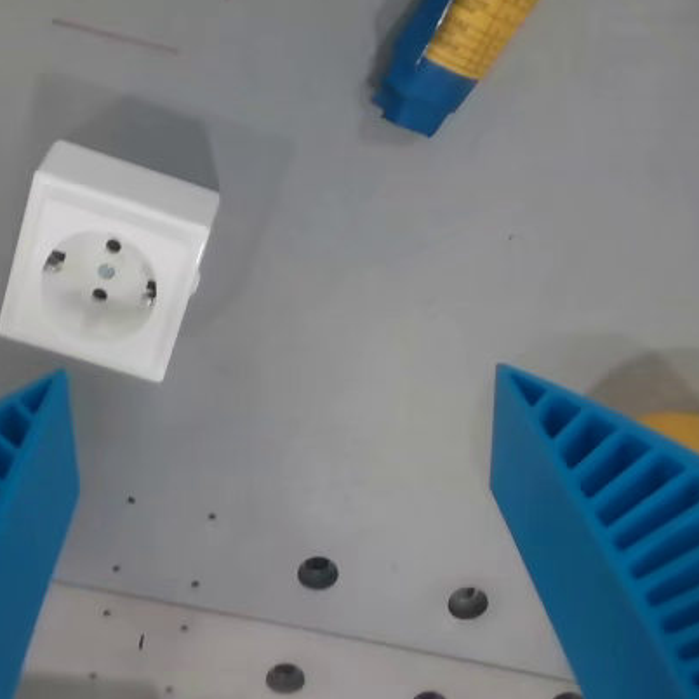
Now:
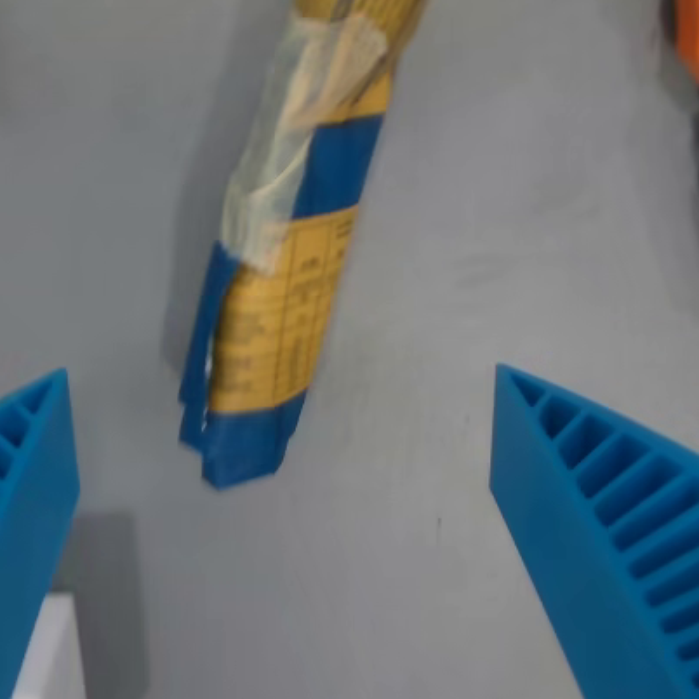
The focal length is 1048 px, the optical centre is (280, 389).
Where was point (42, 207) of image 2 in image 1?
out of view
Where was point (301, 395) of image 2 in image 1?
[474, 82]
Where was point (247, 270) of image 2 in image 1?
out of view
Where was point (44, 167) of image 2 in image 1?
out of view
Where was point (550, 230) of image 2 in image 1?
[681, 38]
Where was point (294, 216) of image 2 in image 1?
out of view
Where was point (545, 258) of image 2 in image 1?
[669, 58]
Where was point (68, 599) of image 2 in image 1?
[217, 197]
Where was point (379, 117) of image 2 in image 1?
out of view
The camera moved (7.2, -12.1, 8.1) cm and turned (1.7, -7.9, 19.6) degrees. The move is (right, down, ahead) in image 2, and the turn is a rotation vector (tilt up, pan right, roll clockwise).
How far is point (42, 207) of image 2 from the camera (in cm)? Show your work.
Match in image 1: out of view, so can't triangulate
Depth ≈ 27.4 cm
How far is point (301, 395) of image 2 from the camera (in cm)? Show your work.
Match in image 1: (474, 82)
Lens distortion: small
With the camera's turn undone = (474, 82) rotated by (-1.7, 7.9, -19.6) degrees = (510, 34)
Parallax in y = 34 - 395 = -361 px
Pixels from centre = 34 - 389 = -355 px
Depth = (focal length × move down - pixels from centre × move ahead) / parallax = (1048 × (-12.1) - (-355) × 8.1) / (-361) = (-12680.8 - (-2875.5)) / (-361) = -9805.3 / (-361) = 27.2 cm
